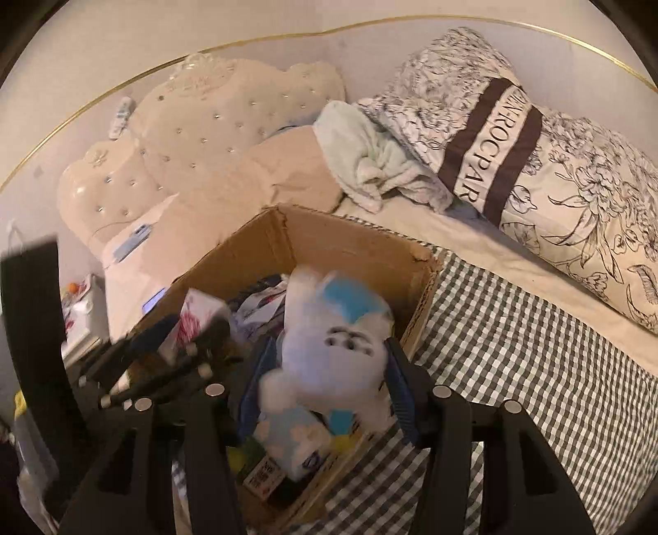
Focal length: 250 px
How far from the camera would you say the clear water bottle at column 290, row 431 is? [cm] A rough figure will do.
Not found.
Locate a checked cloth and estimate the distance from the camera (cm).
column 514, row 341, 28 centimetres
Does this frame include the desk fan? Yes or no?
No.
